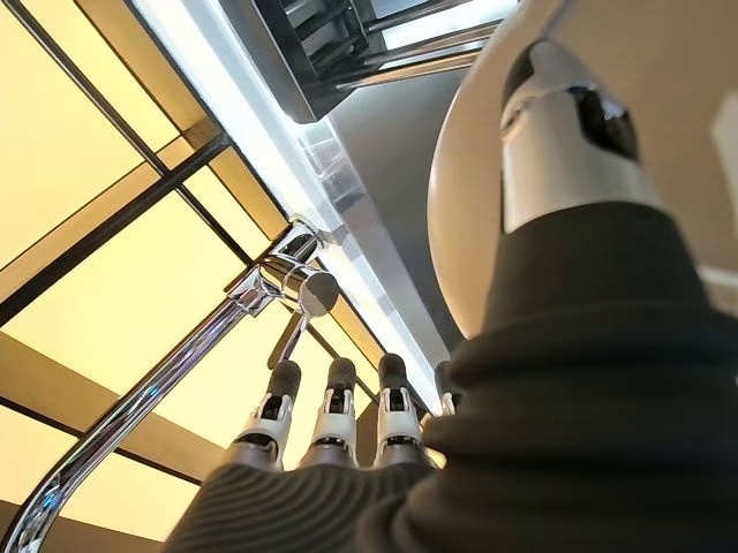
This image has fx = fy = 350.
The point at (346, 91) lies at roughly 269 millimetres from the camera.
